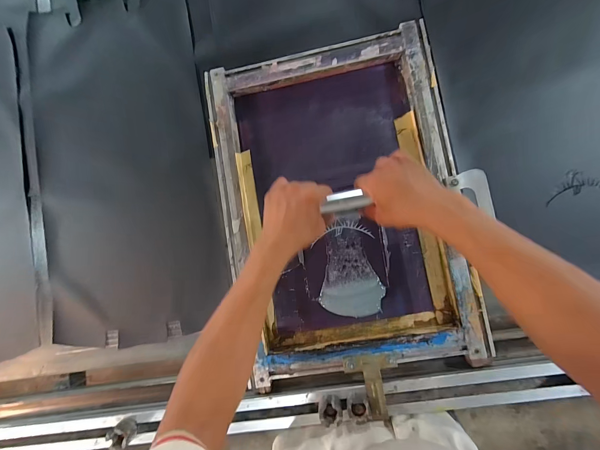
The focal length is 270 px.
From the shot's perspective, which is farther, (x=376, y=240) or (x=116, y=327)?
(x=116, y=327)

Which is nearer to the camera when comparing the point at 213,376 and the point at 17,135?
the point at 213,376

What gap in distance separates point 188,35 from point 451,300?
2.278 ft

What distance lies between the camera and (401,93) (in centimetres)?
48.4

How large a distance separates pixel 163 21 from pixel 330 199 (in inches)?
20.44

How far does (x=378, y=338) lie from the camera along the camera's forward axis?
0.457 meters

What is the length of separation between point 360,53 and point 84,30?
581mm

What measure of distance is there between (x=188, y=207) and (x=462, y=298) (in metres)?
0.504

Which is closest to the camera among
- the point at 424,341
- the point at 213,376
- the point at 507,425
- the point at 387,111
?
the point at 213,376

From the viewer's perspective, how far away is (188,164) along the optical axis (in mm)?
528

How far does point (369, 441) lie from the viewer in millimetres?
396

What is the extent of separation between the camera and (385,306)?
46.5 centimetres

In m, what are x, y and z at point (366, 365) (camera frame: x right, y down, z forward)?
(0.106, 0.226, 0.434)

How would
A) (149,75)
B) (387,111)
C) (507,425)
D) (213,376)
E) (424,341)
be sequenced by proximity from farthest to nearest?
1. (507,425)
2. (149,75)
3. (387,111)
4. (424,341)
5. (213,376)

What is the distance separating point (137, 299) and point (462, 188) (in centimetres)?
62.4

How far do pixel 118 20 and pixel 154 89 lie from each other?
0.171 metres

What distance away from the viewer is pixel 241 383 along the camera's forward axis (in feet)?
1.002

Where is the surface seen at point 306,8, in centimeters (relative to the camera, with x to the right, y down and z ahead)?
(1.2, -42.0, 52.3)

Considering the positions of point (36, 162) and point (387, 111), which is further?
point (36, 162)

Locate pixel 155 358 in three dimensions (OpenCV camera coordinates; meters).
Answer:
(-0.266, 0.246, 0.498)

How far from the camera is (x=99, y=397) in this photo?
1.743 ft

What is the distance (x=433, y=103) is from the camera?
45.4cm

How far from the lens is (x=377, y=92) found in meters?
0.490
